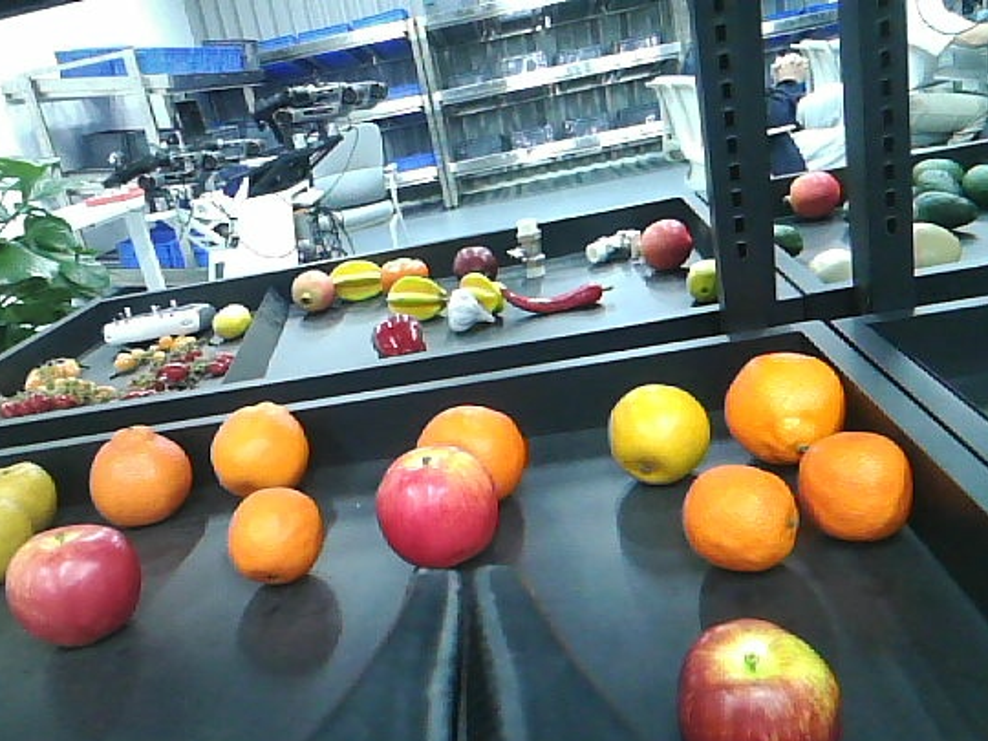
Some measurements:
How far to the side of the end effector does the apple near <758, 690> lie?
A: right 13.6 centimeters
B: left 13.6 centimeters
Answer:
A
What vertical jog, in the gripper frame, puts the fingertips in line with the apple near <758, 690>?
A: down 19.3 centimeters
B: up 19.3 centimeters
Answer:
A
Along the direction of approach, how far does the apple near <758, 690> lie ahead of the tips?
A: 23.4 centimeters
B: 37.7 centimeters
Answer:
A
